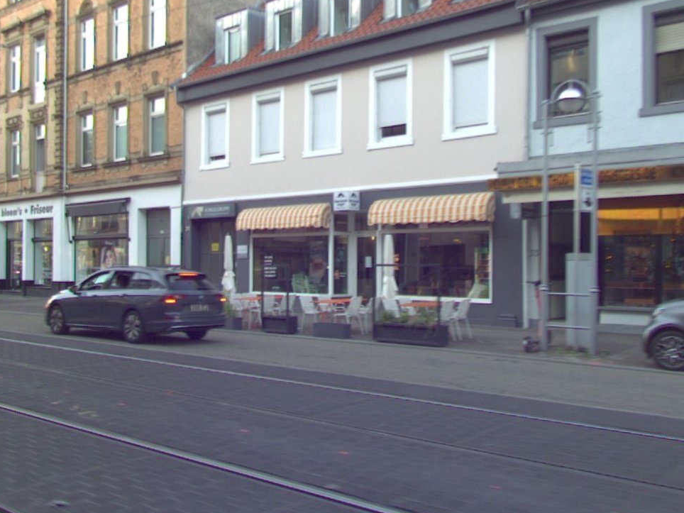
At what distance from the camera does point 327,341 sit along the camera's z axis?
1448 cm

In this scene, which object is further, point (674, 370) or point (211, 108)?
point (211, 108)

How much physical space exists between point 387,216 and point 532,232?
3706 millimetres

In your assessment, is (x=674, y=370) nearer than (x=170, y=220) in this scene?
Yes

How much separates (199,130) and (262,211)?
4.32 m

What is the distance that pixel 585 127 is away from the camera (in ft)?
52.1

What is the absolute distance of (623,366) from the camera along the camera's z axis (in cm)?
1135

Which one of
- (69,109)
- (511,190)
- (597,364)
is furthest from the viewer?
(69,109)

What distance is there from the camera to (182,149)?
79.5 feet

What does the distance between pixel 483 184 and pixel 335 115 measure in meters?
5.18

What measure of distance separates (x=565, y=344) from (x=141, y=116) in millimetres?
17845

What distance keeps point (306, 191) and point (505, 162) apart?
20.1 feet

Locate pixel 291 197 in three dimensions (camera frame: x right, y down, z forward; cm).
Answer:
(-152, -170, 2098)

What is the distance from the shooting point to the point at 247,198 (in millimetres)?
22211

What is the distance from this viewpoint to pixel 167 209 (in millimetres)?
24875

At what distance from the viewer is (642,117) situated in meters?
15.2

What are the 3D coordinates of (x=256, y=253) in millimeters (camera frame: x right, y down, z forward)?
(-2745, -83, 22385)

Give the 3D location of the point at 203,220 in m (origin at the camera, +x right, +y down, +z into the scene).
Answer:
(-4.66, -1.19, 23.37)

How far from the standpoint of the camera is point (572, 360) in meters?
11.7

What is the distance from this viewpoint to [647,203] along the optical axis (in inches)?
592

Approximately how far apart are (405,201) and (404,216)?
579 millimetres

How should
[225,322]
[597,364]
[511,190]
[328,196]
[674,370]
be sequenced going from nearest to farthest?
[674,370], [597,364], [225,322], [511,190], [328,196]

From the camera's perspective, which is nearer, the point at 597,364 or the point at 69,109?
the point at 597,364
